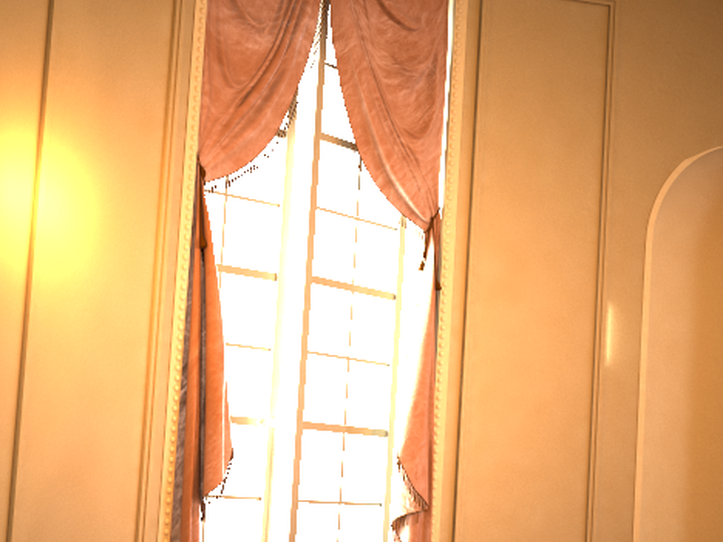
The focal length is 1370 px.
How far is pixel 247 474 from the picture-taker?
5.67 meters

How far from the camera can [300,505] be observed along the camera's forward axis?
5.71m

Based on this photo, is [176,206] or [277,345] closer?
[176,206]

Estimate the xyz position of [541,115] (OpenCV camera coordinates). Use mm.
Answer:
(822, -711, 6400)

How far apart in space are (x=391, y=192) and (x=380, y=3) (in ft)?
2.70

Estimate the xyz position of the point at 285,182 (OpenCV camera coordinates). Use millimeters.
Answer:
(-330, -375, 5897)

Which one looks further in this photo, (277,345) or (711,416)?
(711,416)

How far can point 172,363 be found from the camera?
516 cm

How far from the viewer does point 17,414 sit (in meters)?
4.47

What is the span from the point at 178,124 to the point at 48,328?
1.05 metres

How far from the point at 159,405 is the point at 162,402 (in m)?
0.02

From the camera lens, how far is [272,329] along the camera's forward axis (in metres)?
5.81

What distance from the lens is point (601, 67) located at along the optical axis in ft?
21.4

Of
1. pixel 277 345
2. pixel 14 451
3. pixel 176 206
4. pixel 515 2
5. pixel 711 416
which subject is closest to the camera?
pixel 14 451

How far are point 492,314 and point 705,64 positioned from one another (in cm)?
162

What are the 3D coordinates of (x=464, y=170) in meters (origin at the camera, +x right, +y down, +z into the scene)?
(0.46, -0.45, 6.21)

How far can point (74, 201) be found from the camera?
478cm

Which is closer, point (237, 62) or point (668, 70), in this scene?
point (237, 62)

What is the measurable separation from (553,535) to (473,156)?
5.71ft

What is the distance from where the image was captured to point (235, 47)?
5.50 meters

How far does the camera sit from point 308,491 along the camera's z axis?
226 inches

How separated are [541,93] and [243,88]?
62.8 inches

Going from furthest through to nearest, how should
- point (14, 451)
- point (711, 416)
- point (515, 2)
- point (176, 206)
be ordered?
point (711, 416) → point (515, 2) → point (176, 206) → point (14, 451)
